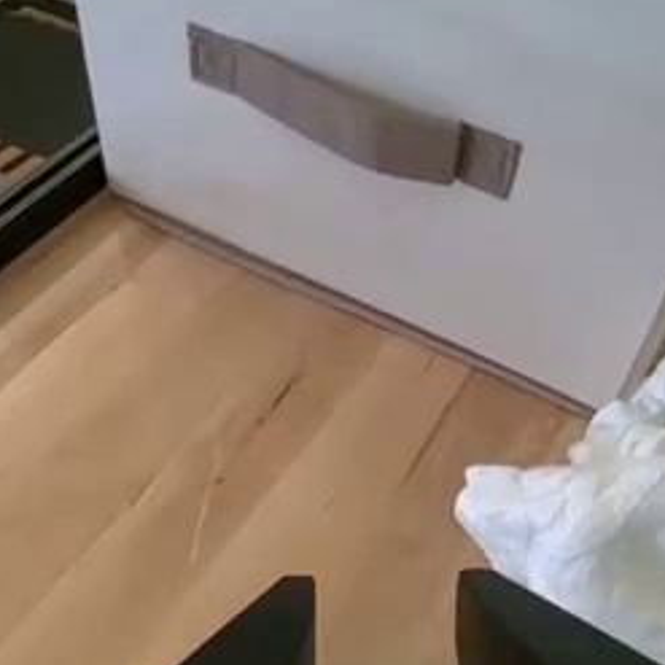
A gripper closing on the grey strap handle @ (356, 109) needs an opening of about 25 mm.
